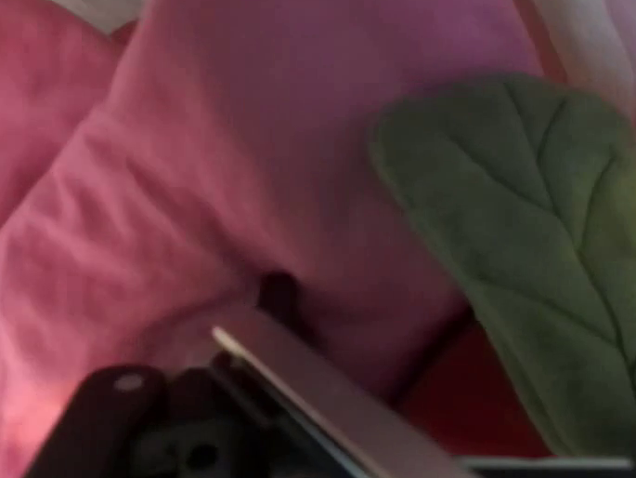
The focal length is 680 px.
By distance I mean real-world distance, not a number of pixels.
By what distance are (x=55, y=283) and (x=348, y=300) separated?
76 millimetres

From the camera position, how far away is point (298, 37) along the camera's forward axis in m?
0.146

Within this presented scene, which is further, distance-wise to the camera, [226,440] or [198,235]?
[198,235]

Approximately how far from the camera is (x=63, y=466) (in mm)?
88

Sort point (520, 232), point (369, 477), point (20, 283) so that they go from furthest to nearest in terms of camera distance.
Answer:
point (20, 283), point (520, 232), point (369, 477)

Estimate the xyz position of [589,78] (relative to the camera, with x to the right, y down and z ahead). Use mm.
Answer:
(66, -39, 165)

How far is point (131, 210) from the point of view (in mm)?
159

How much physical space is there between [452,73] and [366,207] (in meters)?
0.034

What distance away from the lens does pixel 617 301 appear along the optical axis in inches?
4.74

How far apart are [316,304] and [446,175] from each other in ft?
0.126

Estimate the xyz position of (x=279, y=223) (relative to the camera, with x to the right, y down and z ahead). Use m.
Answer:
(-0.008, -0.003, 0.146)

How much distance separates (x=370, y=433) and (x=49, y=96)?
168mm

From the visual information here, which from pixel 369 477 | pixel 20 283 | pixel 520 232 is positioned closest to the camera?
pixel 369 477

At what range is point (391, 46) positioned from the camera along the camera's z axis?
0.144 m

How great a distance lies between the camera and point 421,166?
135mm

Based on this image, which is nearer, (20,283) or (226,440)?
(226,440)

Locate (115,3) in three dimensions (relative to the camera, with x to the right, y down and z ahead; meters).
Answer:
(-0.063, -0.073, 0.210)

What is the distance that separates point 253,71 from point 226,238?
37 millimetres

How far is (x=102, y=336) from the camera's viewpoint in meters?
0.164

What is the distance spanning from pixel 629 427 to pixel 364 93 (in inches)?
3.21

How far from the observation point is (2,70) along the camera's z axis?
0.698 ft

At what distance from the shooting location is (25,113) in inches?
8.40
